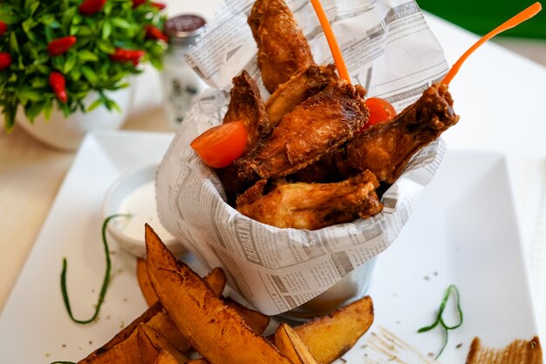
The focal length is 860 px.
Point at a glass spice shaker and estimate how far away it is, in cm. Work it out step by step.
Pixel: (179, 68)
Opposite edges: (175, 127), (184, 15)
Size in pixels = √((184 - 175)² + (127 - 15)²) = 112 px
Physical size ≈ 8.7 cm
Distance from the camera = focal length · physical size / size in pixels = 860 · 8.7 / 112 = 66.8 cm
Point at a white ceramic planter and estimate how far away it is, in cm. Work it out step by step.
Pixel: (77, 121)
Opposite edges: (29, 133), (130, 106)
Size in pixels = √((130 - 29)² + (133 - 106)²) = 105 px
Physical size ≈ 8.0 cm
Distance from the camera = focal length · physical size / size in pixels = 860 · 8.0 / 105 = 65.5 cm
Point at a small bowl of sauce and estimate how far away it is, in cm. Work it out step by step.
Pixel: (136, 210)
Opposite edges: (126, 174), (145, 257)
Size in pixels = √((145 - 126)² + (257 - 174)²) = 85 px
Physical size ≈ 5.9 cm
Distance from the camera = focal length · physical size / size in pixels = 860 · 5.9 / 85 = 59.7 cm
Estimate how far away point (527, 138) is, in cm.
69.1
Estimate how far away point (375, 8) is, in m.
0.551
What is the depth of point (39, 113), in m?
0.625
